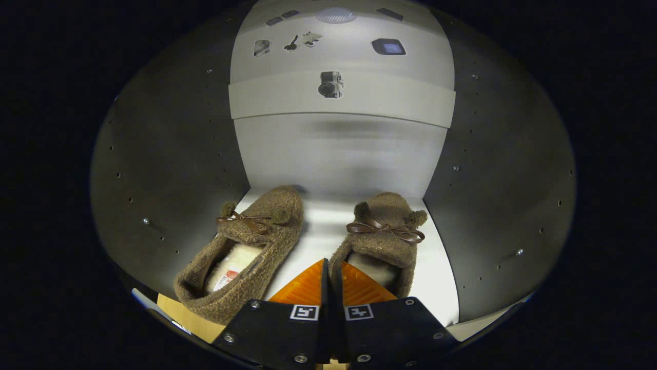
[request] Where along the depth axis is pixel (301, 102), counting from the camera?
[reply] Approx. 19.6 centimeters
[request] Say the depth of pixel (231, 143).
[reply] Approx. 23.0 centimeters
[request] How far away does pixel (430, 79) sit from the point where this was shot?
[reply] Approx. 14.8 centimeters
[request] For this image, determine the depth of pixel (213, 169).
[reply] Approx. 19.9 centimeters
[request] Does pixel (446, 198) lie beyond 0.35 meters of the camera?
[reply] No
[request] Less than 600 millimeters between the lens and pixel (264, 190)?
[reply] Yes
